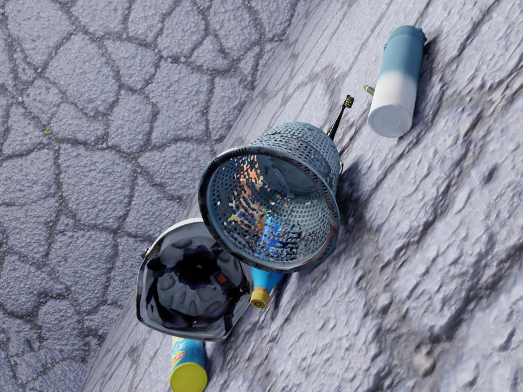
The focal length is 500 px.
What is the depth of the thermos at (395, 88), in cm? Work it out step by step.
Opposite edges: (402, 25), (383, 136)
Actual span parallel to the image plane ~ 17.7 cm
Apparent span = sqrt((402 - 383)**2 + (136 - 25)**2) = 113 px
Distance from the camera = focal length * actual span / apparent span = 500 * 17.7 / 113 = 78.3 cm
